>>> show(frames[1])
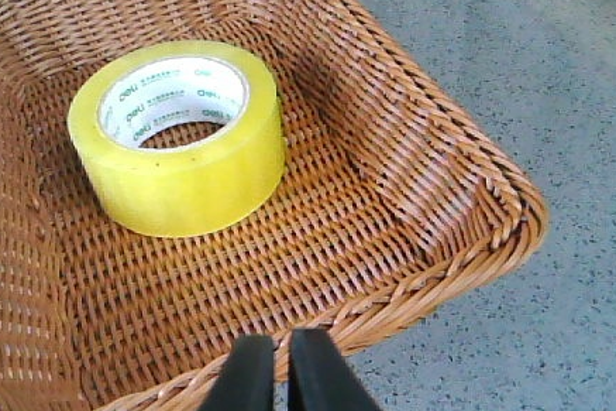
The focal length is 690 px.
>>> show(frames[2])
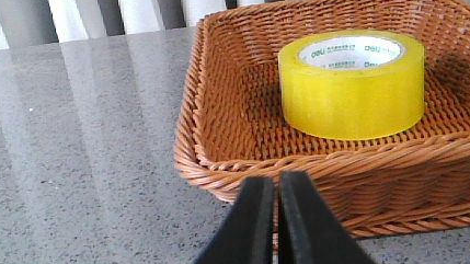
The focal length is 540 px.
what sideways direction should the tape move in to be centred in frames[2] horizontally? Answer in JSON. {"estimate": "left"}
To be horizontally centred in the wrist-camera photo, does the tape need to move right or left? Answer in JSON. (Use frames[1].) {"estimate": "right"}
